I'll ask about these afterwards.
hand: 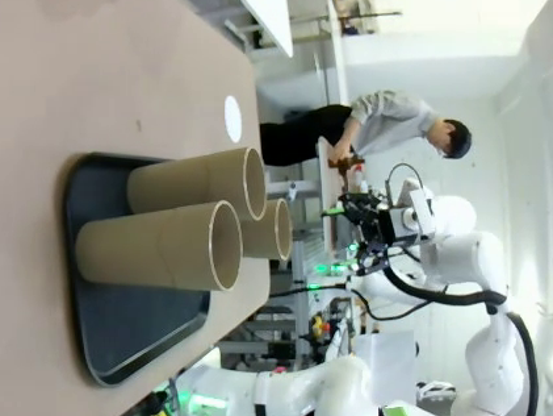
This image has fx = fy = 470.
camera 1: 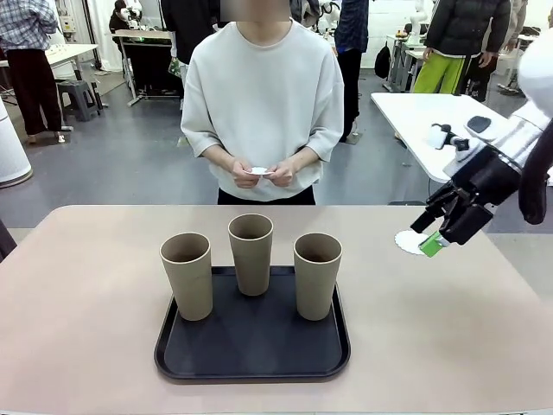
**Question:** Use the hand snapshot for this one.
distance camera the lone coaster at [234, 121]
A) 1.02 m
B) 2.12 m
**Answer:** A

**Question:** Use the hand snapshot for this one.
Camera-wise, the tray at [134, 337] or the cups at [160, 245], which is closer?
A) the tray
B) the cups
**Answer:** B

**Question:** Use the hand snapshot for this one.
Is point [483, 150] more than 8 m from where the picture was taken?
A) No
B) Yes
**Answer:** A

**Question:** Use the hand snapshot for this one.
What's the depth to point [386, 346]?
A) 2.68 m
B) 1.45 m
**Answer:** A

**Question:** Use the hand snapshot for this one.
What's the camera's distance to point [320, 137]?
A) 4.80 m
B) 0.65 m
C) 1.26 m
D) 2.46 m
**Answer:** D

